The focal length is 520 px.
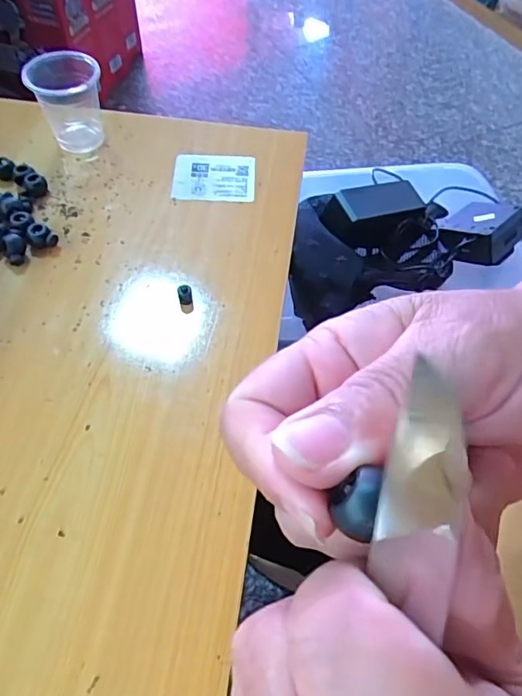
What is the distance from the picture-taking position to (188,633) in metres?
0.223

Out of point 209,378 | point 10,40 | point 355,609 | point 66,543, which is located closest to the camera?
point 355,609

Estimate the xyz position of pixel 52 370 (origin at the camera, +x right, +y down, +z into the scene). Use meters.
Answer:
(-0.118, 0.013, 0.293)

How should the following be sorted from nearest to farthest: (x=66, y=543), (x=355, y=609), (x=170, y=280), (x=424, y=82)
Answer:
1. (x=355, y=609)
2. (x=66, y=543)
3. (x=170, y=280)
4. (x=424, y=82)

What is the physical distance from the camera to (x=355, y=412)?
0.382 feet

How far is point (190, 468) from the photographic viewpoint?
0.860 ft

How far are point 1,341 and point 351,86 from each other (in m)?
1.304

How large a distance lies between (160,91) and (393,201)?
0.993 metres

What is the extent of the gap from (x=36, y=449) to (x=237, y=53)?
4.991 feet

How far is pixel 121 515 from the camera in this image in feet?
0.814

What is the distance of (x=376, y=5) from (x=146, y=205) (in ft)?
5.335

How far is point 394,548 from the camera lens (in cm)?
10.6

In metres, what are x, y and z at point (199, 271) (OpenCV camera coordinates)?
(-0.039, -0.049, 0.332)

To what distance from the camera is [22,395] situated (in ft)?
0.932

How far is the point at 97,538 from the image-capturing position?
243 millimetres

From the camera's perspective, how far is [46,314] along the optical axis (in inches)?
12.34

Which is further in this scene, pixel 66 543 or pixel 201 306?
pixel 201 306

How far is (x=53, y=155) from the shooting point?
392mm

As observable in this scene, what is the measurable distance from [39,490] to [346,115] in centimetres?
124.4

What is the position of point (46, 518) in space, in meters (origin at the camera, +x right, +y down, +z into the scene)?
(-0.103, 0.081, 0.248)

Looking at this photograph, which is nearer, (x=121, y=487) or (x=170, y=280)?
(x=121, y=487)

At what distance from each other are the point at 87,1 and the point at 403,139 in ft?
2.624

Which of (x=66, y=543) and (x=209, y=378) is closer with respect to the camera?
(x=66, y=543)
